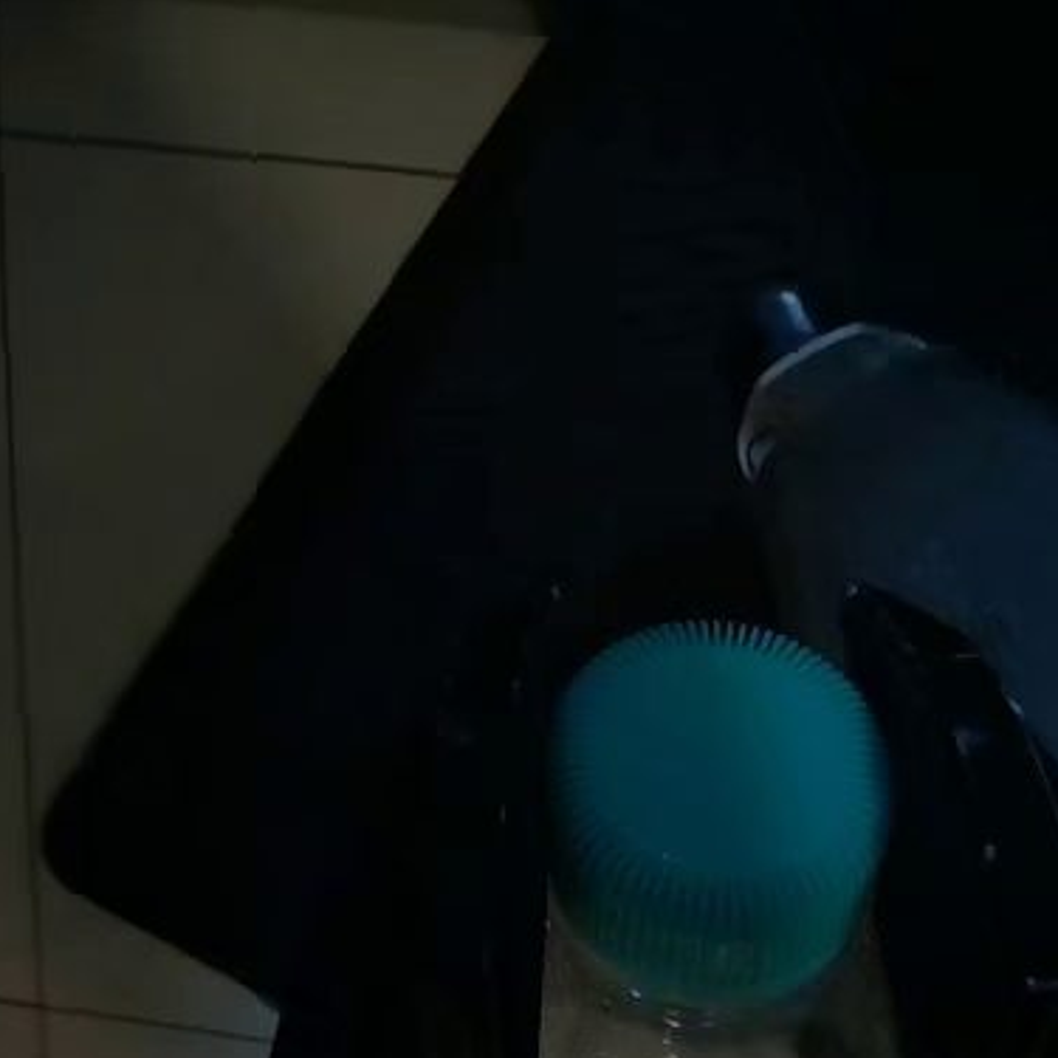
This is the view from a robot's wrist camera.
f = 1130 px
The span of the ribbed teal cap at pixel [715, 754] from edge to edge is 25 mm.
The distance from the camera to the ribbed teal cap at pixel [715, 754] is 87 mm.
